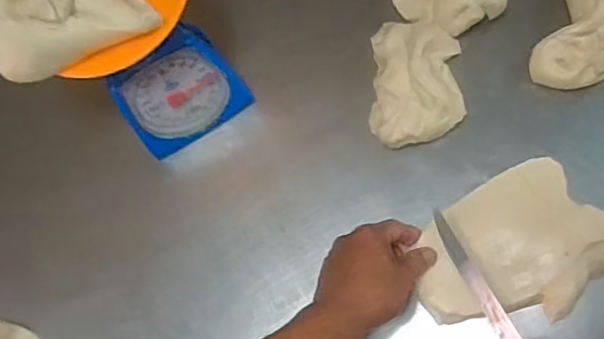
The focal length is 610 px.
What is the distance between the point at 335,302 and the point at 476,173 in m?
0.227

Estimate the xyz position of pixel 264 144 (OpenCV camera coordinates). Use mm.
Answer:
(-36, -26, 686)

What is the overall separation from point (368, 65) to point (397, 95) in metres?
0.105

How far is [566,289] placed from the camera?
52.0 centimetres

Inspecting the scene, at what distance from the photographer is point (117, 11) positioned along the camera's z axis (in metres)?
0.563

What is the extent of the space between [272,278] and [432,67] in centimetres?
27.1

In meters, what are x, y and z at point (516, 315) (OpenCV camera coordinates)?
(0.207, 0.141, 0.552)

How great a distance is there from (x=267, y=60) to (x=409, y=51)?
185 mm

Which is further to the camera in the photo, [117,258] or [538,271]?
[117,258]

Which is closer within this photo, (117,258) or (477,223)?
(477,223)

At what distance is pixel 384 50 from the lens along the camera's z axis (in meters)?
0.642

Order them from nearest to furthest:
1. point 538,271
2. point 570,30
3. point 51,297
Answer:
point 538,271 → point 570,30 → point 51,297

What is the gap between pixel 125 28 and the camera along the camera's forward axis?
1.848 ft

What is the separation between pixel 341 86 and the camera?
0.697 metres

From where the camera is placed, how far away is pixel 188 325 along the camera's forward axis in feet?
2.081

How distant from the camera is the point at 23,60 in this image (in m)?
0.559

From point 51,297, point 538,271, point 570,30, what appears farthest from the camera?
point 51,297

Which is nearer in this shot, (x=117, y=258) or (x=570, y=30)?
(x=570, y=30)

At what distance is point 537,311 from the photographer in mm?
544

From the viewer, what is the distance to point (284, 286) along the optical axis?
2.034 feet

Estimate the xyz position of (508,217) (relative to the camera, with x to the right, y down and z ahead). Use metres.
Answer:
(0.198, 0.046, 0.556)

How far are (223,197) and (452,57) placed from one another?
294 mm

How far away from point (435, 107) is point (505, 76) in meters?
0.101
